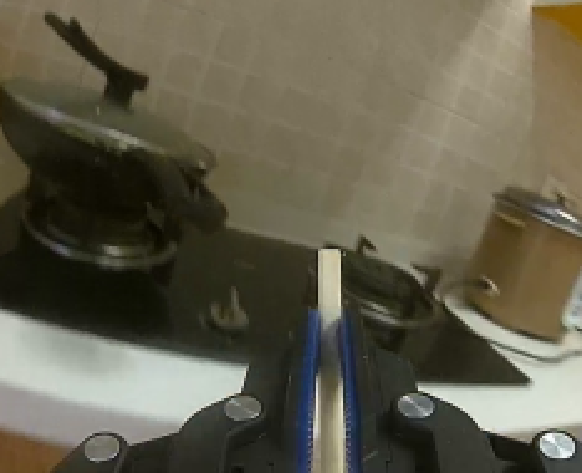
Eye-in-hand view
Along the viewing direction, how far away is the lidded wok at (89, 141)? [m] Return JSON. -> {"result_m": 0.40}
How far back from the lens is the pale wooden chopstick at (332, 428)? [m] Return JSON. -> {"result_m": 0.12}
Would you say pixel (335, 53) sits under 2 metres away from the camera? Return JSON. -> {"result": true}
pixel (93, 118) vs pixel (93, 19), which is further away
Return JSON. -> {"result": "pixel (93, 19)"}
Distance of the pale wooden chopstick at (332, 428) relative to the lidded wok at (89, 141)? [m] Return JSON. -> {"result_m": 0.38}
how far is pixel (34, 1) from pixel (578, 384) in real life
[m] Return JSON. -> {"result_m": 1.16}
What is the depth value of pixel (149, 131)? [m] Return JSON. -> {"result_m": 0.48}
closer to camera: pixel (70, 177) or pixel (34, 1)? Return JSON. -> {"result": "pixel (70, 177)"}
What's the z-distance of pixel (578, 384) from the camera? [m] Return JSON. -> {"result_m": 0.59}
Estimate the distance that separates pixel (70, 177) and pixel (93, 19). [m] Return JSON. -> {"result_m": 0.44}
